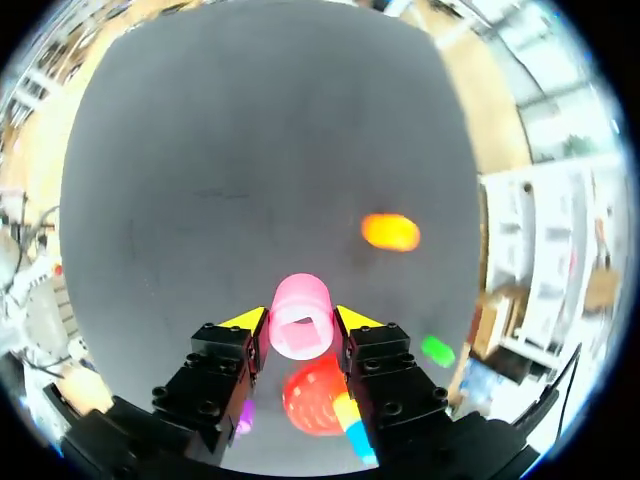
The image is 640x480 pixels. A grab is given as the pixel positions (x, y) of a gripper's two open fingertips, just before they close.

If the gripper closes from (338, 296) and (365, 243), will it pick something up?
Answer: No

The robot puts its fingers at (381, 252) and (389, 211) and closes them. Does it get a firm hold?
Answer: Yes

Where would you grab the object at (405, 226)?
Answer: [[383, 257], [388, 205]]

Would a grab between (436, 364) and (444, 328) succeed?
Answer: Yes

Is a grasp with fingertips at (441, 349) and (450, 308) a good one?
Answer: No

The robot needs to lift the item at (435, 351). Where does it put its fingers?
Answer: [[425, 362], [446, 336]]

